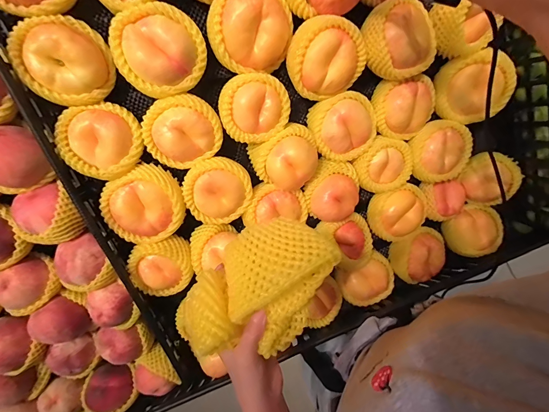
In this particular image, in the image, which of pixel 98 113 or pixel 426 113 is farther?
pixel 426 113

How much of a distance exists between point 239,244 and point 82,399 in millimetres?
506

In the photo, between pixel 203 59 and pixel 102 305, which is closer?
pixel 203 59

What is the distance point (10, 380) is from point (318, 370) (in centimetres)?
50.8

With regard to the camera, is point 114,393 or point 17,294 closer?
point 17,294

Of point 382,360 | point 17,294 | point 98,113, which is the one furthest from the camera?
point 17,294

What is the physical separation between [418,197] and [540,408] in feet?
1.348

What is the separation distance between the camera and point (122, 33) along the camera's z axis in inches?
14.09

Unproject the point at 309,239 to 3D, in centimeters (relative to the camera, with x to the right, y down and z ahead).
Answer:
(3.1, 3.1, 26.9)

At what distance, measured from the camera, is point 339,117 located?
1.457ft

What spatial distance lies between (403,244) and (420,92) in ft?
0.856

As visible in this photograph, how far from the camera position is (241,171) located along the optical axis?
1.448 feet

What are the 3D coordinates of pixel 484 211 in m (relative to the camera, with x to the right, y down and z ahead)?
(0.411, 0.010, 0.583)

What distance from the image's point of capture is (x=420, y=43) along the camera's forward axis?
422 mm

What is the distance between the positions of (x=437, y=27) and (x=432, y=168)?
0.695 ft

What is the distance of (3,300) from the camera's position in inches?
16.94

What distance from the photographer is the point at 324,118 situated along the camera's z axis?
450mm

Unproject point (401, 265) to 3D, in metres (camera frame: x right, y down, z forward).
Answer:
(0.238, 0.112, 0.555)

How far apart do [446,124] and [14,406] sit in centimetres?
85.9

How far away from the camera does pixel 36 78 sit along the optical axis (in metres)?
0.359

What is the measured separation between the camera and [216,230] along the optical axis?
47.6 centimetres

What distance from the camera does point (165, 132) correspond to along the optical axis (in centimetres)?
39.5

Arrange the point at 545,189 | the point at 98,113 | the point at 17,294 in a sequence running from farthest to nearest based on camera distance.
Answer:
the point at 545,189, the point at 17,294, the point at 98,113
